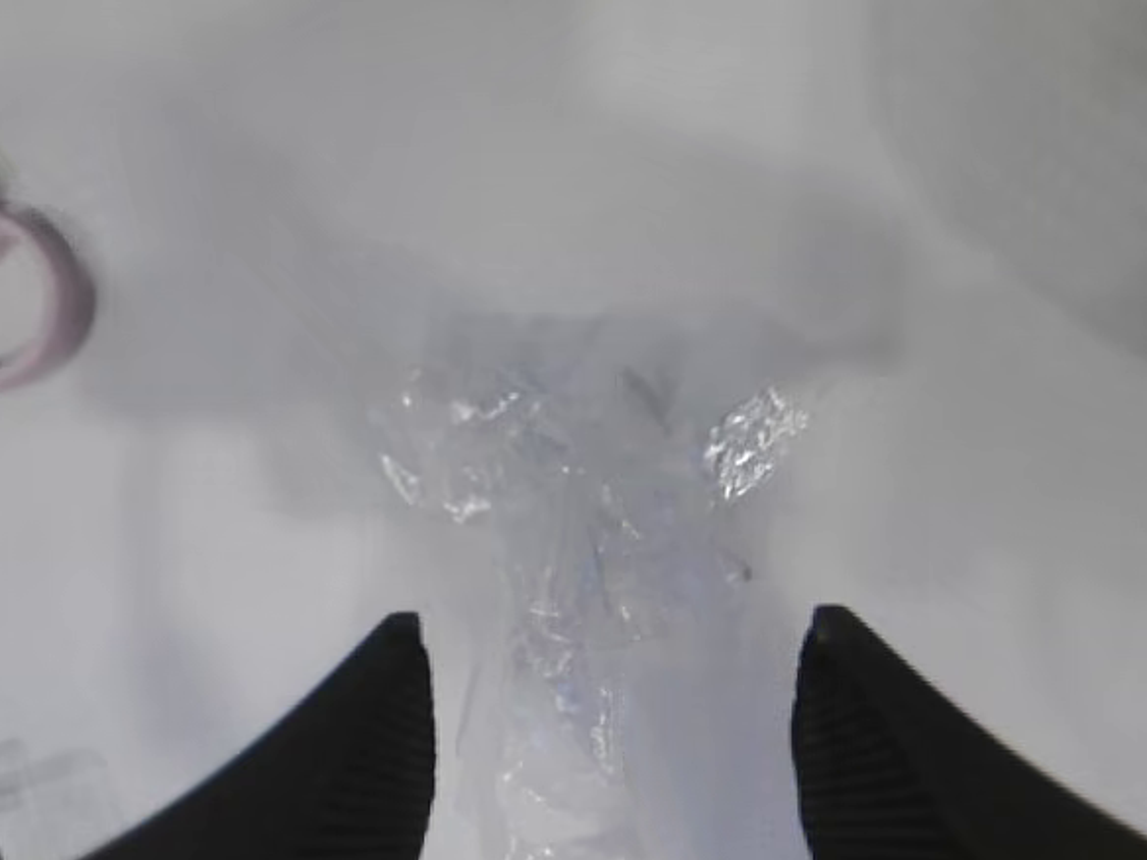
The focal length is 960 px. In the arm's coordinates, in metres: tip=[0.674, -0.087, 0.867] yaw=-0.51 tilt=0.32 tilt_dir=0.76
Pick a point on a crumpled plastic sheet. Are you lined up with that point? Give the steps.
Crumpled plastic sheet: at (568, 591)
Where the gripper would land: (571, 519)
Error right in the picture ≈ -0.001 m
Error up in the picture ≈ -0.014 m
Picture right, in the arm's axes = (cos(yaw), sin(yaw)) = (cos(-0.51), sin(-0.51)) = (0.873, -0.488)
Picture up, in the arm's axes = (-sin(yaw), cos(yaw)) = (0.488, 0.873)
Move = error right · picture right + error up · picture up = -0.001 · (0.873, -0.488) + (-0.014) · (0.488, 0.873) = (-0.008, -0.012) m
Target = tip + move = (0.674, -0.087) + (-0.008, -0.012) = (0.666, -0.099) m
Length of the move = √((-0.008)² + (-0.012)²) = 0.014 m
Lined up (within 0.02 m)? 0.014 < 0.02, so yes
